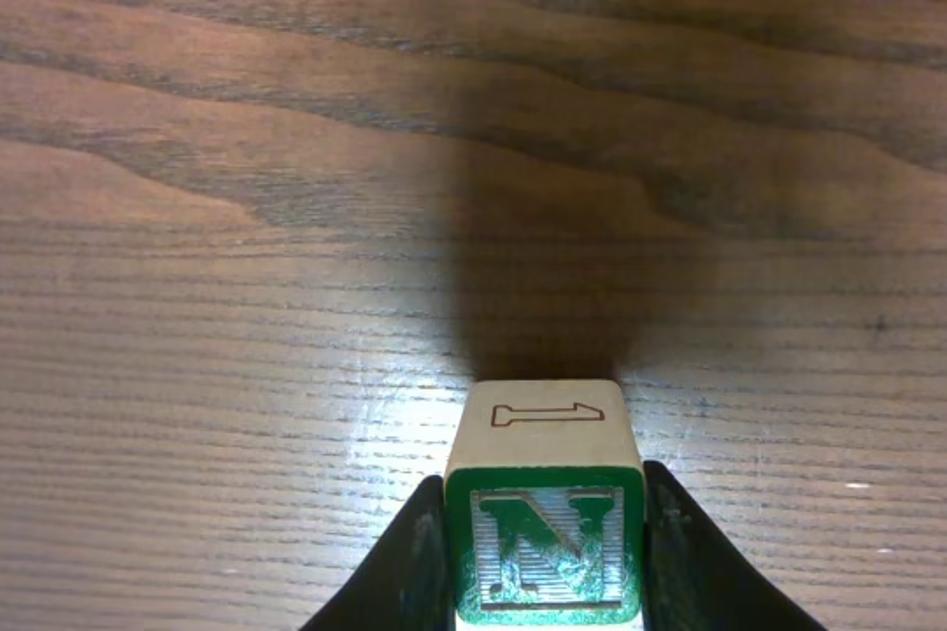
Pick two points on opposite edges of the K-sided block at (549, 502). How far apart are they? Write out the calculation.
Actual size ≈ 2.8 cm
Opposite edges: (446, 502), (642, 502)
Apparent size = 642 - 446 = 196 px
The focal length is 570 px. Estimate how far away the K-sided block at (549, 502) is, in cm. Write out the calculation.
Depth = focal length × actual size / apparent size = 570 × 2.8 / 196 = 8.1 cm
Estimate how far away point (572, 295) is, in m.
0.116
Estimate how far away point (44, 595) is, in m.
0.140
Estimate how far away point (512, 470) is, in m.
0.081
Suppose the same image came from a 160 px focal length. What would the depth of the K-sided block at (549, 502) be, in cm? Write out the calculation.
Depth = focal length × actual size / apparent size = 160 × 2.8 / 196 = 2.3 cm
